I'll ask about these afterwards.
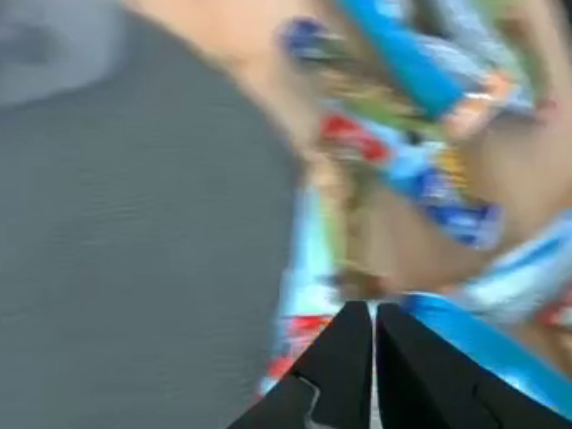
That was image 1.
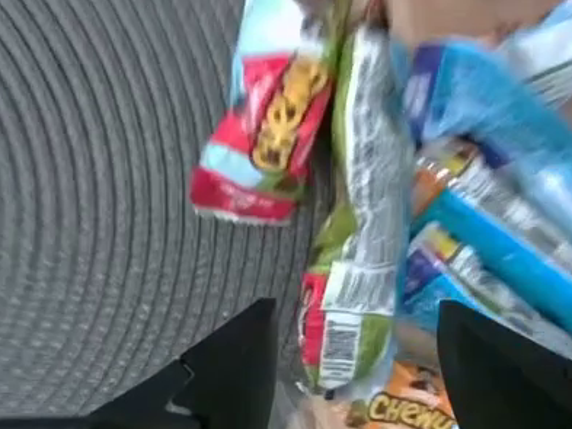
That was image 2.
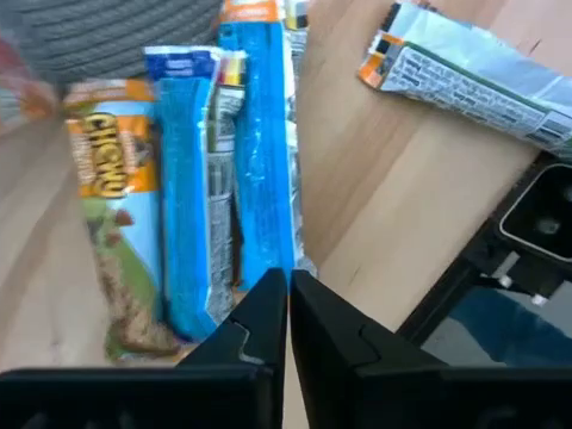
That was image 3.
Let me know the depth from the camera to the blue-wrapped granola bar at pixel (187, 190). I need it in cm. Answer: 14.2
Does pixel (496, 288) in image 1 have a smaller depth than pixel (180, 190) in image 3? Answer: No.
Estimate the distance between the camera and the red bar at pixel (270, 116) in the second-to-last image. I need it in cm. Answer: 13.3
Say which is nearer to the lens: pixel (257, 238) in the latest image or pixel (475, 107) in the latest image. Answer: pixel (257, 238) in the latest image
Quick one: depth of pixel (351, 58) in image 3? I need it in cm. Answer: 17.4
